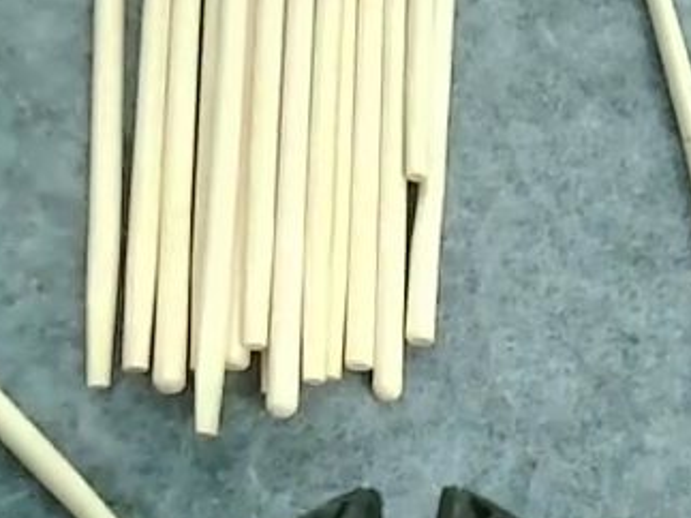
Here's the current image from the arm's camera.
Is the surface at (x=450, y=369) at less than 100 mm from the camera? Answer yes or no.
no
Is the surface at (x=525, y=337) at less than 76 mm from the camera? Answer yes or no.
no
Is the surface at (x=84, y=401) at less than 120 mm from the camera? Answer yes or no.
no
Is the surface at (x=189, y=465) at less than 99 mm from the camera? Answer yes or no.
no
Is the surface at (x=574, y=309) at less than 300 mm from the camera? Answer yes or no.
yes
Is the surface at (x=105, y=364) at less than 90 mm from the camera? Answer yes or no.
no
